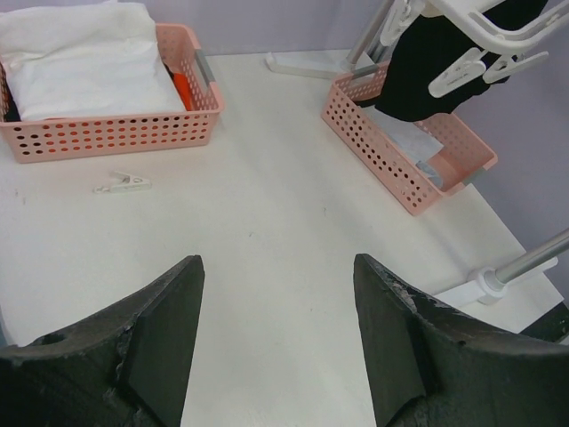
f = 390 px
how much further is pixel (354, 39) than pixel (308, 306) from the cam
Just about 39.4 cm.
how far pixel (105, 366) from pixel (556, 36)
Best guess: 83.4 cm.
Tell me the distance between pixel (308, 306) and pixel (354, 39).
Close to 68.7 cm.
Looking at this photo, would you say pixel (219, 206) is nearer to the camera than pixel (105, 366)? Return a boolean.
false
Estimate the distance from the camera to pixel (213, 232).
Around 54.4 cm.
Which one is more distant from the lens: pixel (556, 36) or pixel (274, 362)?
I'd go with pixel (556, 36).
